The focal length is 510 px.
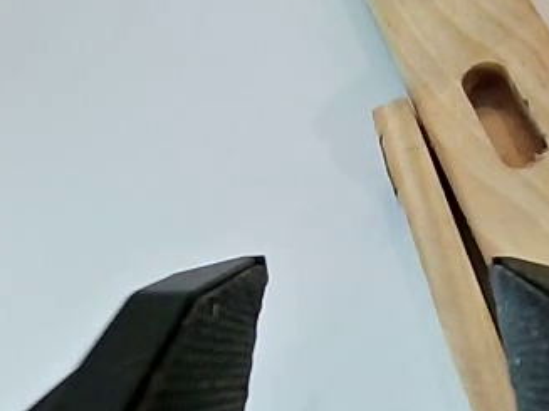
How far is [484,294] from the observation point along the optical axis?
0.102 m

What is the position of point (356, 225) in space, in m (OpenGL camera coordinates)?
(0.024, -0.006, -0.149)

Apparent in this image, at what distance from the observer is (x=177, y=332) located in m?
0.069

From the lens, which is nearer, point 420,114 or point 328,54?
point 420,114

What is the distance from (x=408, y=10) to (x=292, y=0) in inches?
2.66

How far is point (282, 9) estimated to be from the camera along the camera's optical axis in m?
0.195

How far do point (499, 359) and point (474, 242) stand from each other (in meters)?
0.028

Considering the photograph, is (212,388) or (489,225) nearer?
(212,388)

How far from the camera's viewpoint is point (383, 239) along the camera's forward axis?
0.143 m

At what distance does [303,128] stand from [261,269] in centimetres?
8.2

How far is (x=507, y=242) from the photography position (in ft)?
0.335

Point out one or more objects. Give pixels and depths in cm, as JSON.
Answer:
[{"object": "slotted leg", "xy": [544, 175], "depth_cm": 10.3}, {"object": "thin strip", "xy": [432, 279], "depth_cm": 10.8}]

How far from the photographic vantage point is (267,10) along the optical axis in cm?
19.8

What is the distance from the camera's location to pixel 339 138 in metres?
0.163

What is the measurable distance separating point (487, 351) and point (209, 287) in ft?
0.182

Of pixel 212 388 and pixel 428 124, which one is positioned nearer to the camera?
pixel 212 388

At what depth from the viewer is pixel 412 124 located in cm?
12.4

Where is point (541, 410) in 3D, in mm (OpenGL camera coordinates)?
(39, -31, -68)
